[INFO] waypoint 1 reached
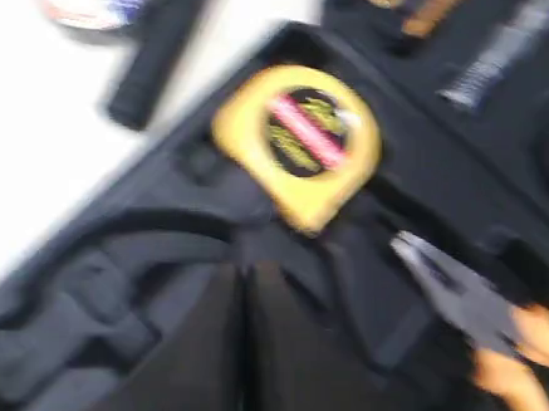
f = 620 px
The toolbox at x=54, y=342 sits 23.5 cm from the camera.
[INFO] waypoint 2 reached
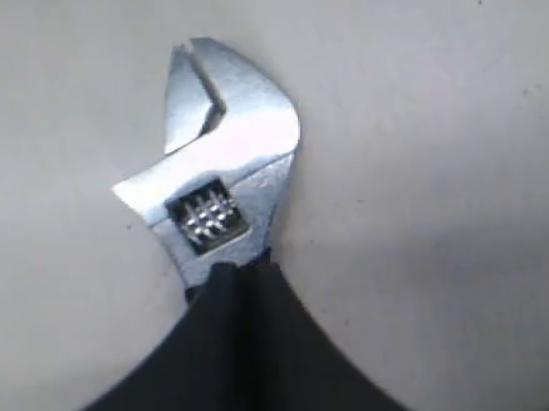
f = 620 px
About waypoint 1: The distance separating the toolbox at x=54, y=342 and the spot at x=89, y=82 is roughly 11.9 cm.
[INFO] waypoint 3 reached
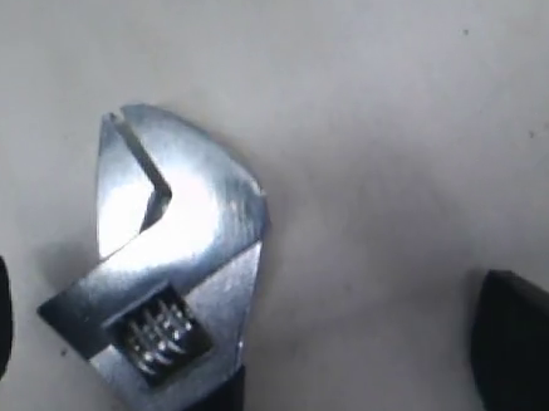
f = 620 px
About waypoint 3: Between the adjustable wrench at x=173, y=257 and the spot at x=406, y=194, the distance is 4.9 cm.
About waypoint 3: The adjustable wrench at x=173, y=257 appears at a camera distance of 11.7 cm.
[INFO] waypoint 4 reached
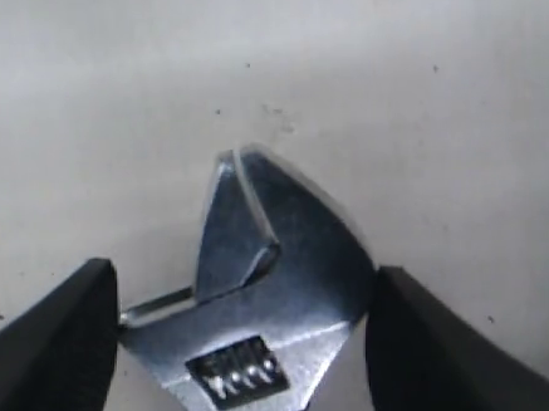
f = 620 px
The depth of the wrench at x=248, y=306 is 11.5 cm.
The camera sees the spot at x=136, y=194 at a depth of 15.4 cm.
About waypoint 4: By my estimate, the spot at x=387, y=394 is 10.6 cm from the camera.
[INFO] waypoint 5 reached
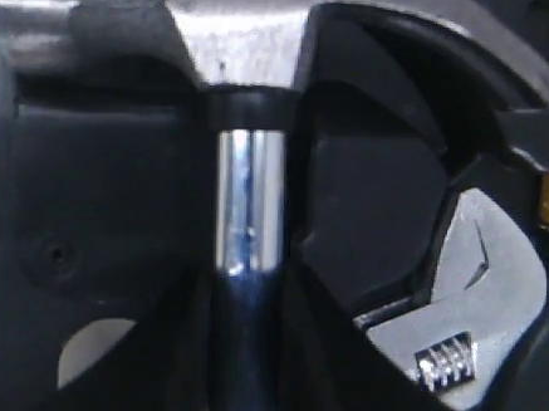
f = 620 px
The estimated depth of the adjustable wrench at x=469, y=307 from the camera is 17.7 cm.
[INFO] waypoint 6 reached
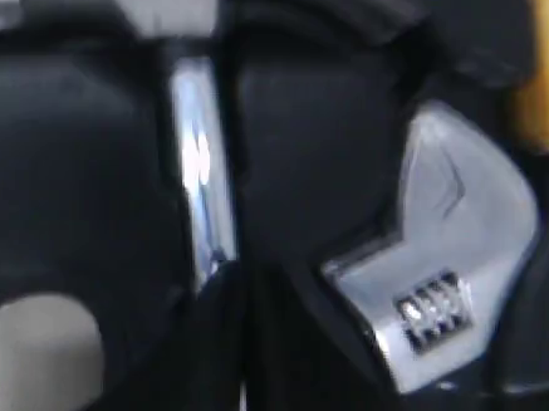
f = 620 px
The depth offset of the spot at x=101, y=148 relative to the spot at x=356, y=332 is -2.4 cm.
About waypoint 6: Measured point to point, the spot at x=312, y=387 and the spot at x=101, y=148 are 7.5 cm apart.
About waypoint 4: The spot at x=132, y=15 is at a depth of 14.5 cm.
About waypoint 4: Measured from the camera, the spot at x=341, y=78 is 15.0 cm away.
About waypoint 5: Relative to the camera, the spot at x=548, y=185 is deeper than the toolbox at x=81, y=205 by 4.5 cm.
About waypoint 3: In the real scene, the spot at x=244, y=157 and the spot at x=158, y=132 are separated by 2.0 cm, point to point.
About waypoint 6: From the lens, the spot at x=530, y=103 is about 15.6 cm away.
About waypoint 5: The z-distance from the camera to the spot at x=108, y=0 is 10.6 cm.
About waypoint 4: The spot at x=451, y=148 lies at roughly 15.2 cm from the camera.
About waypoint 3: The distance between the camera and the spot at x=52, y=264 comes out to 13.2 cm.
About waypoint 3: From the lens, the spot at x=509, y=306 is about 11.2 cm away.
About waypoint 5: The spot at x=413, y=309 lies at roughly 17.2 cm from the camera.
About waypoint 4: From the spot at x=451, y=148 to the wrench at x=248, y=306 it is 6.8 cm.
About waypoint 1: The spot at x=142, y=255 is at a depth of 25.4 cm.
